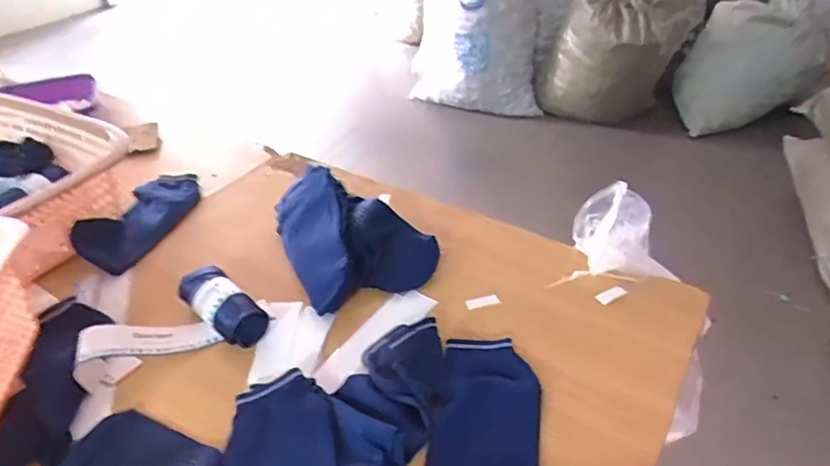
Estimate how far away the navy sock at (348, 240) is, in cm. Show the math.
Edge pixels: (283, 194), (417, 288)
Real size: about 19.0 cm
Apparent size = sqrt((417 - 283)^2 + (288 - 194)^2) = 164 px
Focal length: about 560 px
Distance = focal length * real size / apparent size = 560 * 19.0 / 164 = 64.9 cm
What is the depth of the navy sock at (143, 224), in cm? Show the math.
Edge pixels: (76, 254), (200, 185)
Real size: about 17.5 cm
Apparent size = sqrt((200 - 76)^2 + (254 - 185)^2) = 142 px
Distance = focal length * real size / apparent size = 560 * 17.5 / 142 = 69.0 cm
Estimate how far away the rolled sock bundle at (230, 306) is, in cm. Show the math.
Edge pixels: (186, 274), (258, 341)
Real size: about 9.8 cm
Apparent size = sqrt((258 - 186)^2 + (341 - 274)^2) = 98 px
Distance = focal length * real size / apparent size = 560 * 9.8 / 98 = 56.0 cm
